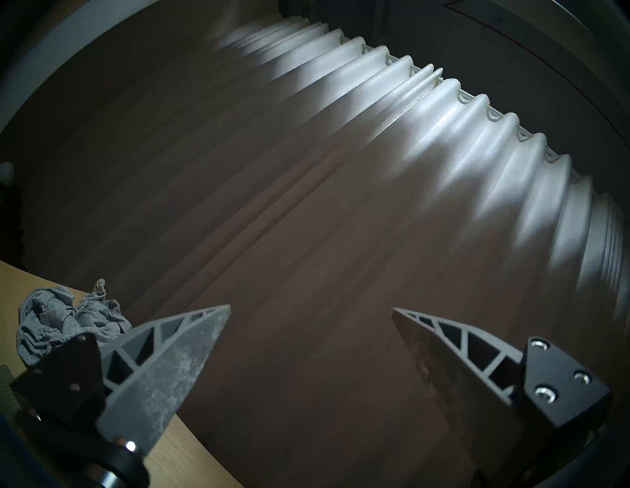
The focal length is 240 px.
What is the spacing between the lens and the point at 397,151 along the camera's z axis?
1249mm

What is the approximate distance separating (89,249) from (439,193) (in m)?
1.758

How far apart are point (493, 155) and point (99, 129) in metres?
2.557

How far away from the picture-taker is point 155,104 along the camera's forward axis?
1442 millimetres

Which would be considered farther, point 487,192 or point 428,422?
point 487,192

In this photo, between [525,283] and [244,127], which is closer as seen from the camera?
[525,283]

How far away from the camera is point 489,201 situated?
3.745ft

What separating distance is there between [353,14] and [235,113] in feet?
10.744

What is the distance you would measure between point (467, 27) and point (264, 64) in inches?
119.36

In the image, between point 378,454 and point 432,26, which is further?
point 432,26

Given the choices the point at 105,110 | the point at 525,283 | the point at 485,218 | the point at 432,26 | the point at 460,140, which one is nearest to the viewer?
the point at 525,283

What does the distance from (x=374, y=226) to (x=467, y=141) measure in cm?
85.2

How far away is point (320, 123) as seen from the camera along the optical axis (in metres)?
1.315

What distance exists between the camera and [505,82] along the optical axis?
250.6 cm

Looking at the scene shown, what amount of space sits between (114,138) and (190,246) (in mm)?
1064

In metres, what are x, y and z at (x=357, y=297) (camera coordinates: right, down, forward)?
(0.186, 0.217, 0.960)

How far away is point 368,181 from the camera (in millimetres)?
1169

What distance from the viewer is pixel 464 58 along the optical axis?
2.785 metres

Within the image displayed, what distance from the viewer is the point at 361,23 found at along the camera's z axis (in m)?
3.246

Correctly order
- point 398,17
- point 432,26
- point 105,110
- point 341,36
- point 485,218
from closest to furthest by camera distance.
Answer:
point 485,218, point 105,110, point 341,36, point 432,26, point 398,17

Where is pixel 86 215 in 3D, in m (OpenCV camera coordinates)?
(-1.205, -0.152, 1.097)

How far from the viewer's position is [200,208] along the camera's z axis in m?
1.104

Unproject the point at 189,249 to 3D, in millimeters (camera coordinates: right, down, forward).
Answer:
(-538, 27, 1028)
